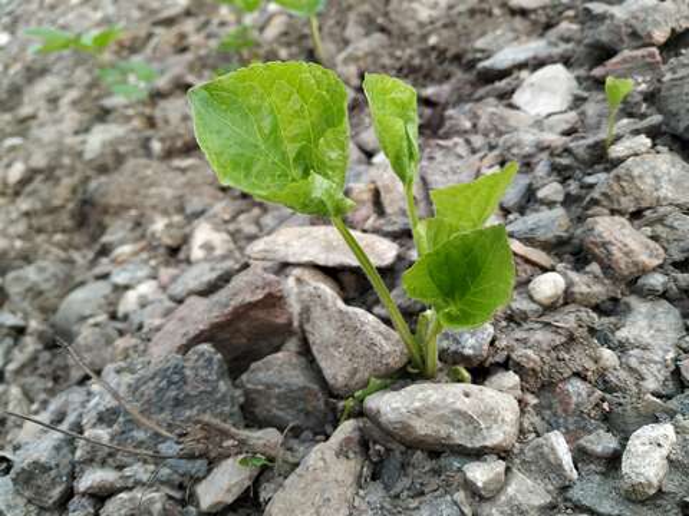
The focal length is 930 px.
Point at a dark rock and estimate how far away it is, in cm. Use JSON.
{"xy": [231, 321], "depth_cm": 27.0}
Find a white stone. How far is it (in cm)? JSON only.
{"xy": [646, 460], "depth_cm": 21.2}
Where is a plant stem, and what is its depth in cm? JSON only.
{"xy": [382, 294], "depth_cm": 24.1}
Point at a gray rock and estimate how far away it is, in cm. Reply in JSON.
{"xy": [320, 248], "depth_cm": 29.2}
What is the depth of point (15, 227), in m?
0.370
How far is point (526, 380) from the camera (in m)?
0.239
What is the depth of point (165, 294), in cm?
32.1
